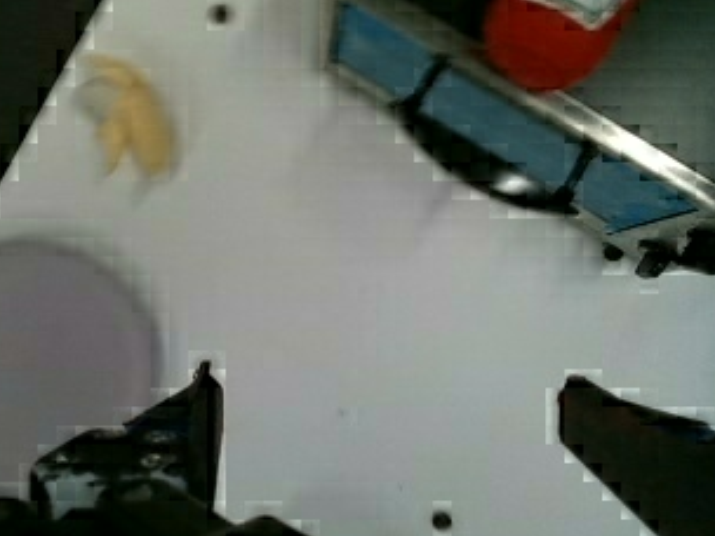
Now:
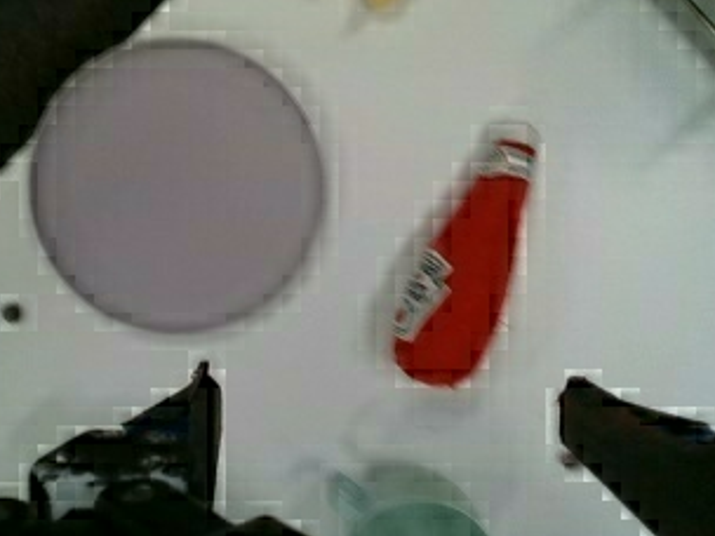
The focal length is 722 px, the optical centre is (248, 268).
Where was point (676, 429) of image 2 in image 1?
on the gripper
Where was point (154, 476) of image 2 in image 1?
on the gripper
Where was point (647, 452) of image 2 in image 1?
on the gripper
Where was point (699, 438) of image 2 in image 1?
on the gripper
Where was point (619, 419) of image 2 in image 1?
on the gripper
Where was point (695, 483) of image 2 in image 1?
on the gripper
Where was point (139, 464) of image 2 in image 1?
on the gripper
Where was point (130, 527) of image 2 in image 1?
on the gripper
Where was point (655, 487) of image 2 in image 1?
on the gripper
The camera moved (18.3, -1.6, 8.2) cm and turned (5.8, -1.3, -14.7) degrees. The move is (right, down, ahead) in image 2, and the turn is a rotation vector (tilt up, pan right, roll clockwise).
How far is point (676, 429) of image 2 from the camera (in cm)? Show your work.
Match in image 1: it moves with the camera, so can't triangulate
Estimated depth ≈ 13.1 cm
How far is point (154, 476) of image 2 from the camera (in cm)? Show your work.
Match in image 1: it moves with the camera, so can't triangulate
Estimated depth ≈ 10.7 cm
